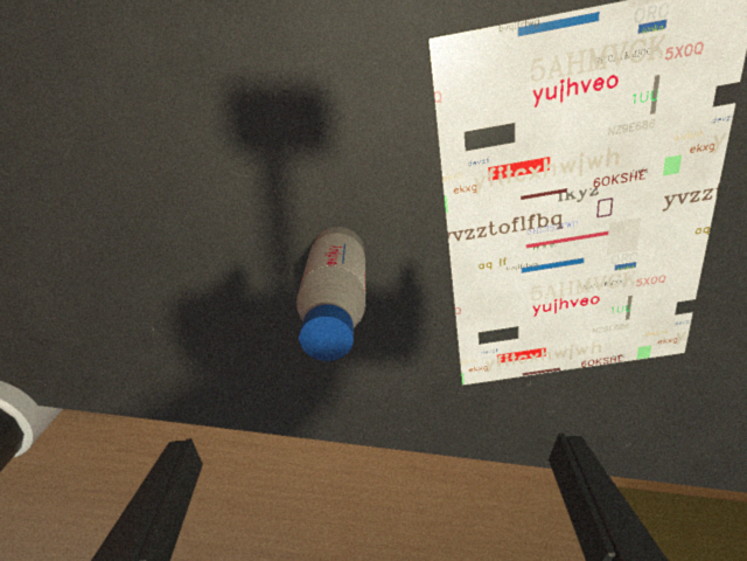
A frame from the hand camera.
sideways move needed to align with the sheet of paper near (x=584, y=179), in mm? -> Just about 162 millimetres to the right.
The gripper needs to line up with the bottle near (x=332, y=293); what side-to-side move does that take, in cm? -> About 2.4 centimetres to the left, I think.
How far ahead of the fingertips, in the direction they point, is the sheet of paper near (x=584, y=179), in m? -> 0.232 metres in the pointing direction.
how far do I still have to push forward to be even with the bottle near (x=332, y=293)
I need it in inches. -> I'd say 4.9 inches.
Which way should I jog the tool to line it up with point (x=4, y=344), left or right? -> Pretty sure it's left.
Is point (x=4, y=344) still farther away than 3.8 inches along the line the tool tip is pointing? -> yes
